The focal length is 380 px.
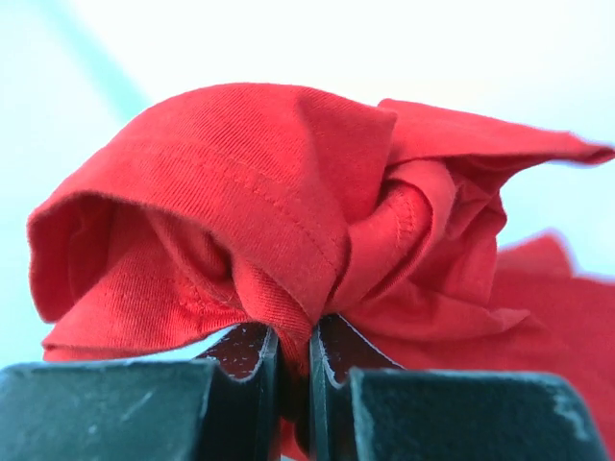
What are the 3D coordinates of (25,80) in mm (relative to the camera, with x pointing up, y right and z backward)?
(250, -459, -606)

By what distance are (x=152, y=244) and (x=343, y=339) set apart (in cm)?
7.1

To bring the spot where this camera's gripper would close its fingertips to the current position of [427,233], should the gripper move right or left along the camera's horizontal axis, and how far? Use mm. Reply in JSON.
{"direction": "right", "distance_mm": 46}

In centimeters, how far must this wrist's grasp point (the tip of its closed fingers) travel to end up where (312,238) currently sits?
5.3

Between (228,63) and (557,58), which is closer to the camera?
(557,58)

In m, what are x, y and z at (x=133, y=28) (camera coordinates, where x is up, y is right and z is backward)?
(0.307, -0.260, -0.555)

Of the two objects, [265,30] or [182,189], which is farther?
[265,30]

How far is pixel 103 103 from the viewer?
22.74 inches

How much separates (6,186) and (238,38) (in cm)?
47.9

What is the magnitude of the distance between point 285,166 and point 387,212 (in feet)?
0.147

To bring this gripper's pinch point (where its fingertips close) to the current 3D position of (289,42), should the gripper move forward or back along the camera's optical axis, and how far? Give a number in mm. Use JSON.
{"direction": "forward", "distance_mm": 356}

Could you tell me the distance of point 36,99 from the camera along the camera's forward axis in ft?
1.989

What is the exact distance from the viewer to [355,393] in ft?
0.106

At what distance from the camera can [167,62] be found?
0.546m

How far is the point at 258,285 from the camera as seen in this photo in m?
0.097

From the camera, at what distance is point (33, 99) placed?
1.994 feet

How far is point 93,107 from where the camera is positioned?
0.582 meters

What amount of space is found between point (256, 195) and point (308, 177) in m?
0.018

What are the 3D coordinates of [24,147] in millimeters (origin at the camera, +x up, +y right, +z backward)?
(145, -473, -622)

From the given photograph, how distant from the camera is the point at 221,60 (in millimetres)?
527

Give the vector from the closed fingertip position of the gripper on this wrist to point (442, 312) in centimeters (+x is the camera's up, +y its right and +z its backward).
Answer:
(-2.0, 7.2, -4.0)

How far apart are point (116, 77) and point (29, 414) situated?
0.652 m

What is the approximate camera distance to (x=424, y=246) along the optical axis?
13.2 centimetres

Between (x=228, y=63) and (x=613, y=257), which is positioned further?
(x=228, y=63)

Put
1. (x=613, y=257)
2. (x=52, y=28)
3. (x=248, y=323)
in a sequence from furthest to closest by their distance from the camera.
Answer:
(x=52, y=28)
(x=613, y=257)
(x=248, y=323)

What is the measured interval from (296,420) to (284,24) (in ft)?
1.715

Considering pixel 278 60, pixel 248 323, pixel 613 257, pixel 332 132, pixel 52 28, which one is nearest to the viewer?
pixel 248 323
